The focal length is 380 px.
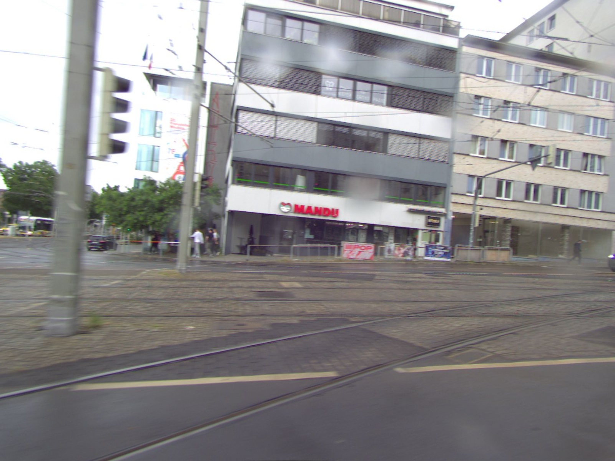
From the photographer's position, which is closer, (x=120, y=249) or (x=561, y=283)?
(x=561, y=283)

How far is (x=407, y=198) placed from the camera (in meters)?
26.6

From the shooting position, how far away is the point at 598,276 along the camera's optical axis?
50.2 ft

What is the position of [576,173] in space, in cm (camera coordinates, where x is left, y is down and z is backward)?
(-2048, -422, -2986)

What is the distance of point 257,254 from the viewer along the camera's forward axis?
950 inches

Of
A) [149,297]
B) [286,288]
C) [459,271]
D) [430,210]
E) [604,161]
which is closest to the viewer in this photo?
[149,297]

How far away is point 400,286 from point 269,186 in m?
15.1

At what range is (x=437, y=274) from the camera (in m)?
13.8

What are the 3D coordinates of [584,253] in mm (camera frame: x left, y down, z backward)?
(-21468, 1702, -30297)

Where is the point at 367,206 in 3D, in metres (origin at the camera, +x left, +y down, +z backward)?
(-3.99, -1.54, -25.70)

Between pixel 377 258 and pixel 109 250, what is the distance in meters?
20.7

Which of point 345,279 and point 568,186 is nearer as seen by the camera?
point 345,279

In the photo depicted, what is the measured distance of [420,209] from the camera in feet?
87.1

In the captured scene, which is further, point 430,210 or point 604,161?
point 604,161

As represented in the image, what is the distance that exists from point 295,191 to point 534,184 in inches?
721

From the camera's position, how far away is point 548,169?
2958 cm

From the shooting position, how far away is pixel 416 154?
26.6 meters

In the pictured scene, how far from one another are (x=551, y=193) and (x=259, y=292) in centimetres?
2946

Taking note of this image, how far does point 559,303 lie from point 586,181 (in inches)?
1078

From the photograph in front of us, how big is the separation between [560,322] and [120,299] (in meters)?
7.86

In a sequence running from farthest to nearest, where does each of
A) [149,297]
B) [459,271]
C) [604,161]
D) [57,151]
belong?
[604,161], [459,271], [149,297], [57,151]

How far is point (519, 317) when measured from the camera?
6908mm

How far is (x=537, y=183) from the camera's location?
29.2 m
